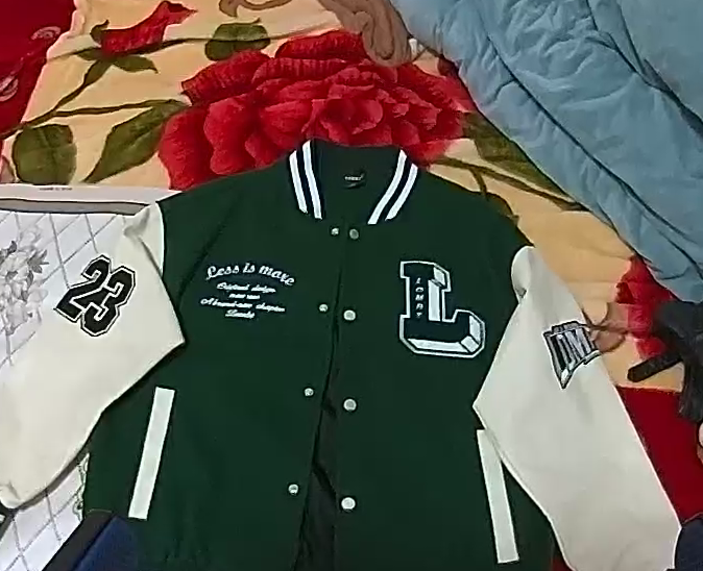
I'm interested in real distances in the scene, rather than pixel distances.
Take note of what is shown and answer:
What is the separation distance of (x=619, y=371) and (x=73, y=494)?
2.372 ft

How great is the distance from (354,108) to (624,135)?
43.6 centimetres

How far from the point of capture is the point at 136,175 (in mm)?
969

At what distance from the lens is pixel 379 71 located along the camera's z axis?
3.569 feet

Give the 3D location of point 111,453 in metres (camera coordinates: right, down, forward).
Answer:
(-0.297, 0.200, 0.727)

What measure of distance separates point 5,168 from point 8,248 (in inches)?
7.08

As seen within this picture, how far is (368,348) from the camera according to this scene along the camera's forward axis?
802 millimetres

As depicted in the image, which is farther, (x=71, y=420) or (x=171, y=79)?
(x=171, y=79)

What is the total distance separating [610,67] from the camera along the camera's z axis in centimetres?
85.7

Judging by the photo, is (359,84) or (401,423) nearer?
(401,423)

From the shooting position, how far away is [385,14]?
1134mm

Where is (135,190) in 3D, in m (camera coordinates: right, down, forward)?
(-0.336, -0.150, 0.951)

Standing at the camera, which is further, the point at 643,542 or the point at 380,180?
the point at 380,180

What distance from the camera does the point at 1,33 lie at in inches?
46.12

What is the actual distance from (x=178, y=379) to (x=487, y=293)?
0.416m

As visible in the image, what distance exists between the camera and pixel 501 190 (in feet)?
3.142

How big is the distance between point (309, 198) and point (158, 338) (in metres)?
0.295

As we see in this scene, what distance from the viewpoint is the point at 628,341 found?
2.715 feet

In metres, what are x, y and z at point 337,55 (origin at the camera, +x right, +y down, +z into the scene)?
(-0.031, -0.415, 1.108)

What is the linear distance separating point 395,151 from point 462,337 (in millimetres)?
325

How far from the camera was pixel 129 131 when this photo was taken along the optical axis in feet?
3.342
